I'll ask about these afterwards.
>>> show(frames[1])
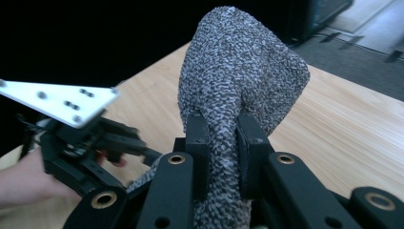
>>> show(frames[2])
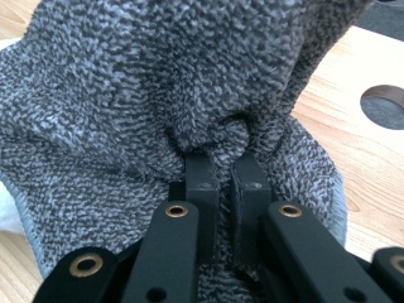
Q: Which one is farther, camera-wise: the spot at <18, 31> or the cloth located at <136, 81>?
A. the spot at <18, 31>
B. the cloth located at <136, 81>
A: A
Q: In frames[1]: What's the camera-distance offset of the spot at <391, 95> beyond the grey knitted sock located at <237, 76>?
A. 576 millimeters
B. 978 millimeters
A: B
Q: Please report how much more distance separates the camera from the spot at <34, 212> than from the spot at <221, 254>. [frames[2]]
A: 24 millimeters
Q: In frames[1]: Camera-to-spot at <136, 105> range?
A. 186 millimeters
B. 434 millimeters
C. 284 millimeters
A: B
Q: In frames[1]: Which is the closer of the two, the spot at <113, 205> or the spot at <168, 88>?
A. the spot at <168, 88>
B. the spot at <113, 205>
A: B
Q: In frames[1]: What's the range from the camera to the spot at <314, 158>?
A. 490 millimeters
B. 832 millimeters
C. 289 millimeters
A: C
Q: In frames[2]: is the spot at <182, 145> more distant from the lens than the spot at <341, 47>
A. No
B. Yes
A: A
